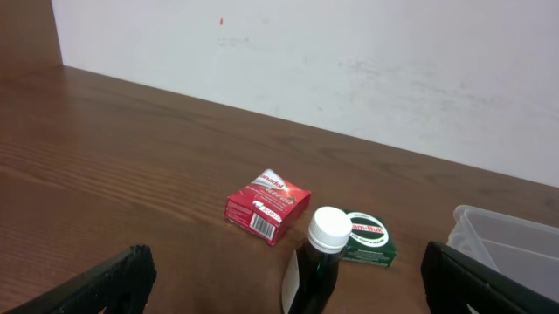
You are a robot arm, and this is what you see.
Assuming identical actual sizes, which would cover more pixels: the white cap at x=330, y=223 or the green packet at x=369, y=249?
the white cap

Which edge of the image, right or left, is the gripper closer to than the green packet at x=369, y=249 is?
left

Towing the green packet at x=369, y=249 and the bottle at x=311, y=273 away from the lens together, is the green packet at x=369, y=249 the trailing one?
no

